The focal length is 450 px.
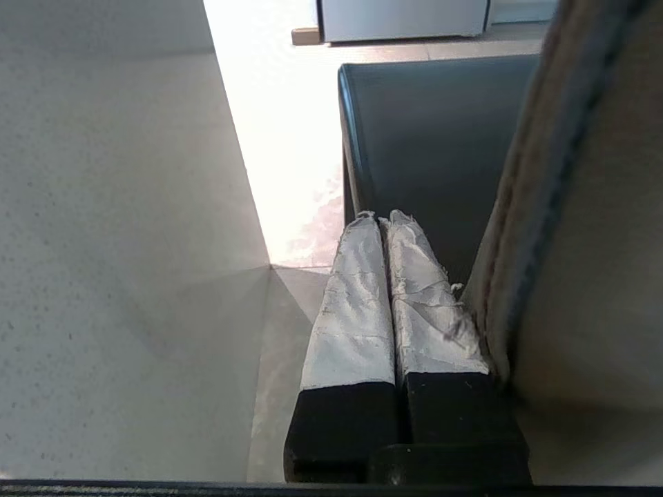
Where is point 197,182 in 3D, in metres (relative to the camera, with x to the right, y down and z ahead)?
(-0.188, -0.093, 0.634)

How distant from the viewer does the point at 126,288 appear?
1.352ft

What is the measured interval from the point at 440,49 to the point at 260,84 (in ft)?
2.40

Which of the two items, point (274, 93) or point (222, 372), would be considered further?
point (274, 93)

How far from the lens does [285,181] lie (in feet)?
4.28

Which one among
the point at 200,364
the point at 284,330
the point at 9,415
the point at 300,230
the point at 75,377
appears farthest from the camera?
the point at 300,230

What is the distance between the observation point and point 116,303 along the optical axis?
1.282 feet

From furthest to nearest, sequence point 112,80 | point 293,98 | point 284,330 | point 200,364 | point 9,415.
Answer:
point 293,98 → point 284,330 → point 200,364 → point 112,80 → point 9,415

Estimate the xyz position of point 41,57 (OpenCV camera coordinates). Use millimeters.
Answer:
(-195, -128, 302)

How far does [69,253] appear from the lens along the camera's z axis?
325 millimetres

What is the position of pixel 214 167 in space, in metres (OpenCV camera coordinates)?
(-0.189, -0.132, 0.728)

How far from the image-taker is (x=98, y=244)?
14.42 inches

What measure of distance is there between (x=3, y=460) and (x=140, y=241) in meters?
0.23

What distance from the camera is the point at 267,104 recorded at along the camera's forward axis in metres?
1.60

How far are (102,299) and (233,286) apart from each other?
1.404ft

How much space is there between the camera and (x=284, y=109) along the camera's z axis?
1574 mm

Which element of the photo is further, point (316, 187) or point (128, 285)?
point (316, 187)

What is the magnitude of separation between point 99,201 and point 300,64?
5.146 feet

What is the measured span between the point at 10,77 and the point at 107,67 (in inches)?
5.12

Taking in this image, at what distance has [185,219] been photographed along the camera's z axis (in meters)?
0.57

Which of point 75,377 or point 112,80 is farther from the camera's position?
point 112,80

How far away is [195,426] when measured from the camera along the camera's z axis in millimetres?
575

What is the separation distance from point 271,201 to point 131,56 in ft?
2.64
